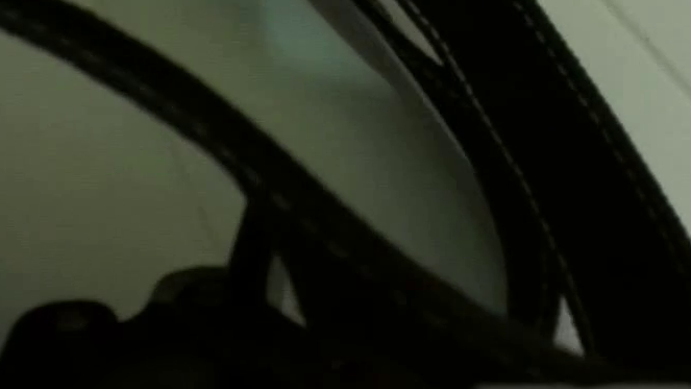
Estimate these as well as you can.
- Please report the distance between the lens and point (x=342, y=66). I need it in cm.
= 24.8
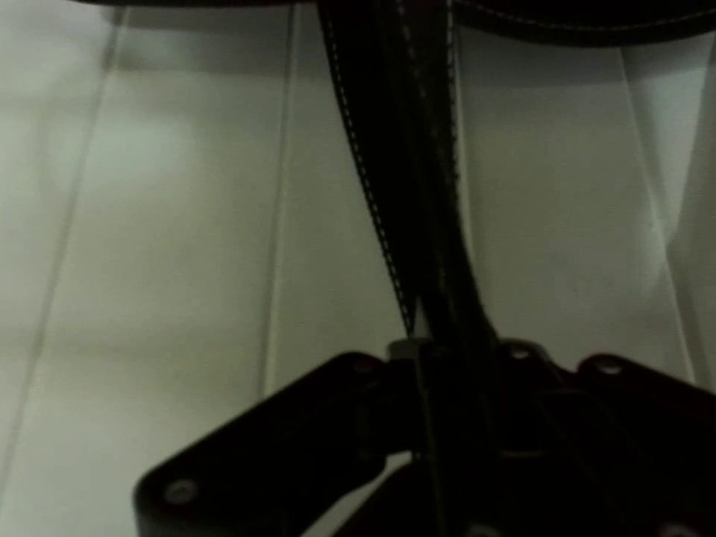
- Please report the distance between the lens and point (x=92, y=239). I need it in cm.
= 21.5
